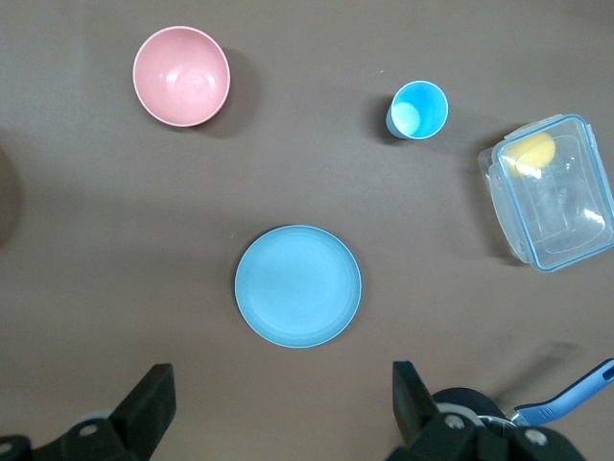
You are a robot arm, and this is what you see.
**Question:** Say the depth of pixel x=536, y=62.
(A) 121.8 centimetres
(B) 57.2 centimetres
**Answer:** B

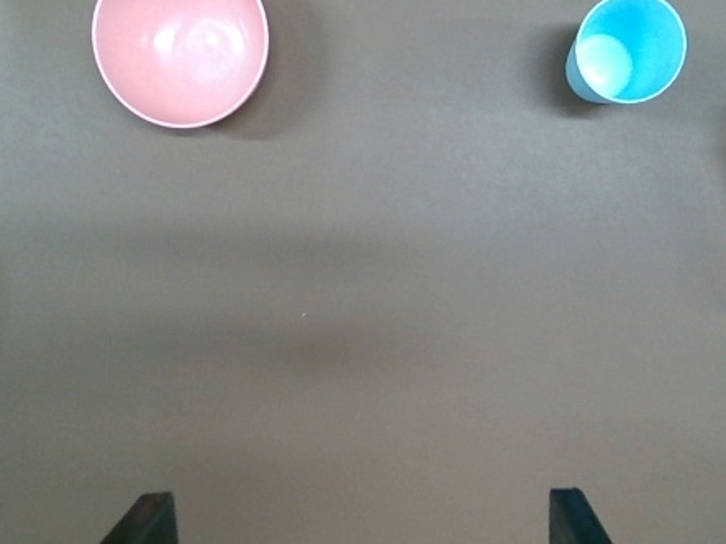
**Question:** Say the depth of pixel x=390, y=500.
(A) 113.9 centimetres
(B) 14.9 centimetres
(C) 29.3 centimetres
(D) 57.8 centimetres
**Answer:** D

